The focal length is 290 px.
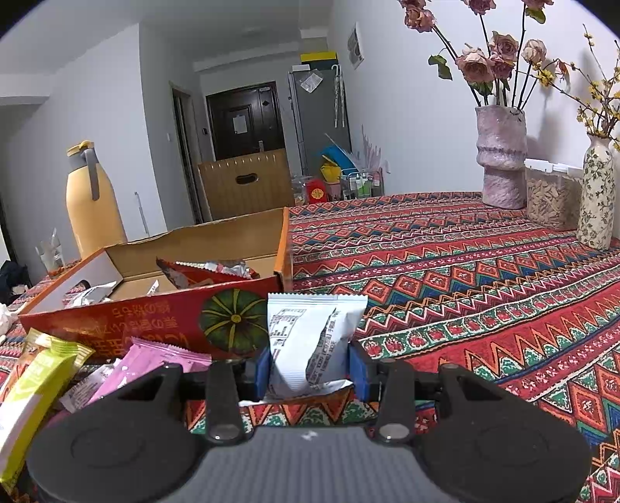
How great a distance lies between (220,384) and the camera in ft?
0.254

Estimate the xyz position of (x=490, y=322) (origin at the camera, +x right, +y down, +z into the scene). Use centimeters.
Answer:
(15.7, 3.8, 21.6)

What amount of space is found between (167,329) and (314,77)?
3.140 meters

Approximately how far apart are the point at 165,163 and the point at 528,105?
10.257ft

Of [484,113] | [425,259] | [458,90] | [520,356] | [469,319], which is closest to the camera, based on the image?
[520,356]

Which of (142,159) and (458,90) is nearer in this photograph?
(458,90)

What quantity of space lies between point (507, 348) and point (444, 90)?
1.101 meters

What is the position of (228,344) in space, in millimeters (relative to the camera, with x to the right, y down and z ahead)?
(-65, 52, 217)

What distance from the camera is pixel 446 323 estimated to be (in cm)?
22.7

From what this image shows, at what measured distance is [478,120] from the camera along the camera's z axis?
50.6 cm

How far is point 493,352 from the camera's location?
0.183m

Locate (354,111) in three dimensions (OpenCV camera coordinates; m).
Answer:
(0.408, -1.573, 2.350)

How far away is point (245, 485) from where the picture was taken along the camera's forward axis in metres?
0.040

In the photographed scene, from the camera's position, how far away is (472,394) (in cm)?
7.4

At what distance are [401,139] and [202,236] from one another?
1439mm

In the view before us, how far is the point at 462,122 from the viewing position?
2.692 feet

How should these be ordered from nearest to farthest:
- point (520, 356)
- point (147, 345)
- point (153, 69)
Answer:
1. point (520, 356)
2. point (147, 345)
3. point (153, 69)

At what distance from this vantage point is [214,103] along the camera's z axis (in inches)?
156.24

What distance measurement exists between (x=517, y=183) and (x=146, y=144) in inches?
114.59

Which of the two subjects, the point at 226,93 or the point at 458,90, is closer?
the point at 458,90

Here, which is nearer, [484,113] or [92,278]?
[92,278]

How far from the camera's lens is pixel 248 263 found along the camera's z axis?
1.352 ft

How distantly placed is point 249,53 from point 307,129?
7.353ft
